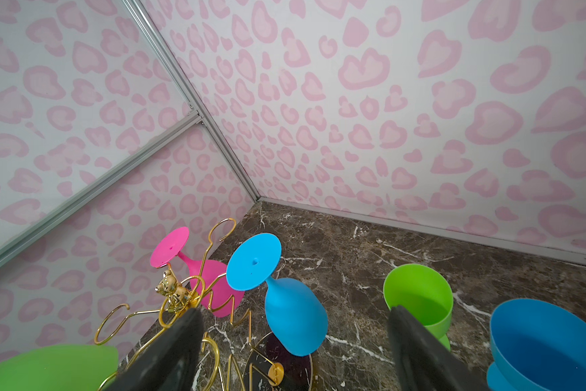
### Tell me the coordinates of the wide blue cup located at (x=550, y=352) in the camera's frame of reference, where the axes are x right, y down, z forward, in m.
(0.295, 0.173, 0.256)

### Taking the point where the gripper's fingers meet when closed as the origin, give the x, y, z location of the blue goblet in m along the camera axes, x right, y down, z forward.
(0.005, 0.102, 0.206)

